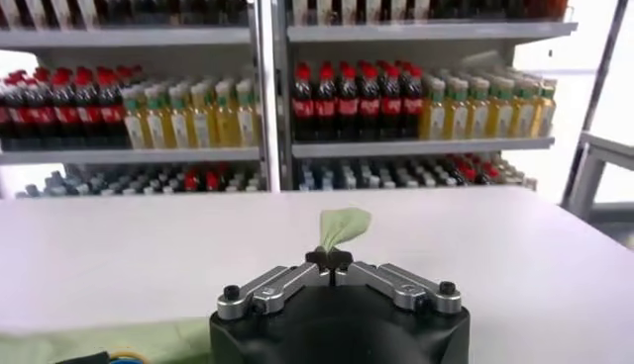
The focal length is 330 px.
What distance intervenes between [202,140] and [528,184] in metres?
1.13

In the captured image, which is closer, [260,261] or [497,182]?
[260,261]

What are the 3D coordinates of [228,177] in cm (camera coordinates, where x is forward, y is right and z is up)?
(123.1, -34.7, 3.1)

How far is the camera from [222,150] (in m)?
1.06

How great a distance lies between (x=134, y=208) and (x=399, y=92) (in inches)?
32.62

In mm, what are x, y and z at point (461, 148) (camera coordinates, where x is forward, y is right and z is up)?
(1084, 464, 123)

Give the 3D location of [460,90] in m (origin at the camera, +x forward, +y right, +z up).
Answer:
(1.037, 0.442, 0.303)

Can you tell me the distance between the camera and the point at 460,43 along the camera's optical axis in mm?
1300

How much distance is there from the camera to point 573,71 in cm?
155.5

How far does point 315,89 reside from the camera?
1054 millimetres

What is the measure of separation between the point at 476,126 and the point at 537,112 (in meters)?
0.20

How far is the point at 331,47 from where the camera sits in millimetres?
1267

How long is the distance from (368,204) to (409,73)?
0.68 m

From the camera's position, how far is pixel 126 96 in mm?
1024

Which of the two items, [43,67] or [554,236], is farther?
[43,67]

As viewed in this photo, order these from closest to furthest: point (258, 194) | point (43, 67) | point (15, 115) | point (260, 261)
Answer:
point (260, 261) < point (258, 194) < point (15, 115) < point (43, 67)

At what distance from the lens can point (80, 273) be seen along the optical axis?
37.2 centimetres

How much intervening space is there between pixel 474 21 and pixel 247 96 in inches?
29.14

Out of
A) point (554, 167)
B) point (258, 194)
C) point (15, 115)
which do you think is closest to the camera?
point (258, 194)

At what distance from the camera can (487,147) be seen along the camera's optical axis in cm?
108.2

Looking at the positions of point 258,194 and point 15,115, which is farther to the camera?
point 15,115

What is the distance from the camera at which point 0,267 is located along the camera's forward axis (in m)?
0.38

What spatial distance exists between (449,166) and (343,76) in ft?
1.79
